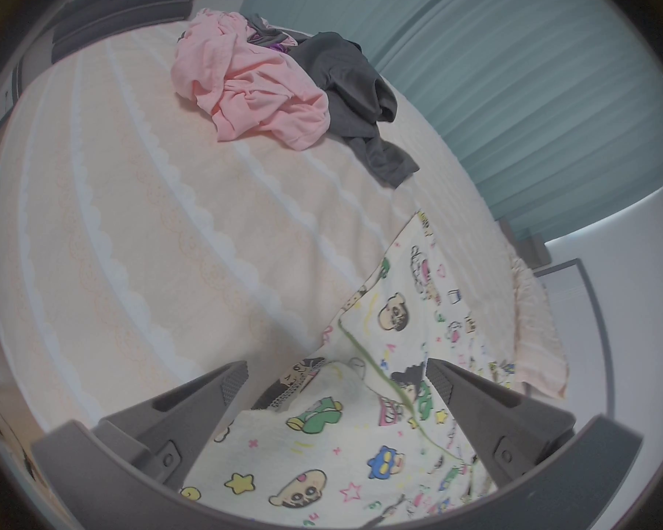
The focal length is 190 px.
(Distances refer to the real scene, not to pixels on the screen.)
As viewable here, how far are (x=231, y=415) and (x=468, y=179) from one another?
1.174 metres

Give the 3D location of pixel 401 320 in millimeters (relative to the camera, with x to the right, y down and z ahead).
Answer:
(75, 59, 190)

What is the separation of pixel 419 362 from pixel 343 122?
1.079 feet

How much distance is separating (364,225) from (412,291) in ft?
0.317

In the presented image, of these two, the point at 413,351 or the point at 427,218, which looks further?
the point at 427,218

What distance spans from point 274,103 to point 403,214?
22.7 centimetres

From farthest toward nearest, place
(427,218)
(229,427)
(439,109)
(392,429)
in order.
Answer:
(439,109) > (427,218) > (392,429) > (229,427)

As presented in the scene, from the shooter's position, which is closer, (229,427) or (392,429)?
(229,427)

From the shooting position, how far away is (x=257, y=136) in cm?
18.4

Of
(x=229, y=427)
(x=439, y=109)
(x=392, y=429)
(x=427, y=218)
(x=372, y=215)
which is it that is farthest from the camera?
(x=439, y=109)

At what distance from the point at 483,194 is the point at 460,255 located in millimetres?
1207

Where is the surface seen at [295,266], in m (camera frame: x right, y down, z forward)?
(-0.031, 0.001, 0.160)

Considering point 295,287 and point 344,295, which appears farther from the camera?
point 344,295

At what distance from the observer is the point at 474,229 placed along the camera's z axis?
0.501m

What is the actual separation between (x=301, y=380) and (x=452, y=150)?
149.3 centimetres

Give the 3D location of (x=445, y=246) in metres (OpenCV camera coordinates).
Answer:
(0.218, -0.036, 0.328)

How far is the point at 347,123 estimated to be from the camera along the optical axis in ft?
0.805

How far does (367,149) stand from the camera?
26.9 cm

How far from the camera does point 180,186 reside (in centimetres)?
12.8

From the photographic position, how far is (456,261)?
0.339 m

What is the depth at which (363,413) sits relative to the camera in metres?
0.136

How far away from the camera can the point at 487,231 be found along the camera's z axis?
629 mm

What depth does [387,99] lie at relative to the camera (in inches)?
9.77
